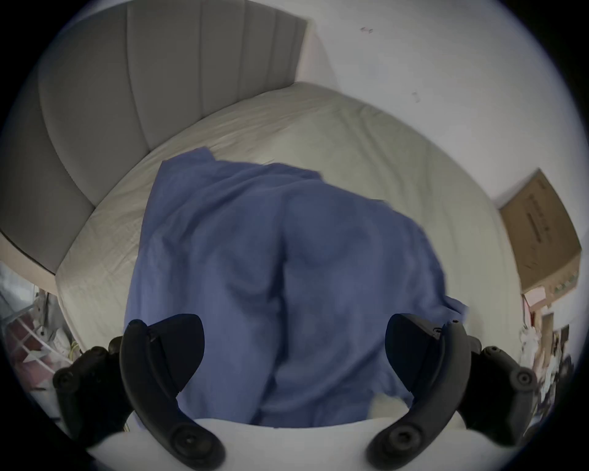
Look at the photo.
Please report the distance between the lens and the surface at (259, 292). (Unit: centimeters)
It's 15.9 cm away.
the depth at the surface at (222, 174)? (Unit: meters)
I'd say 0.227 m.
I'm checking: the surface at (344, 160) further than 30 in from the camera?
no
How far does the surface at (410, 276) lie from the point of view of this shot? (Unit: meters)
The depth is 0.197 m.
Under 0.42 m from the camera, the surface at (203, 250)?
yes
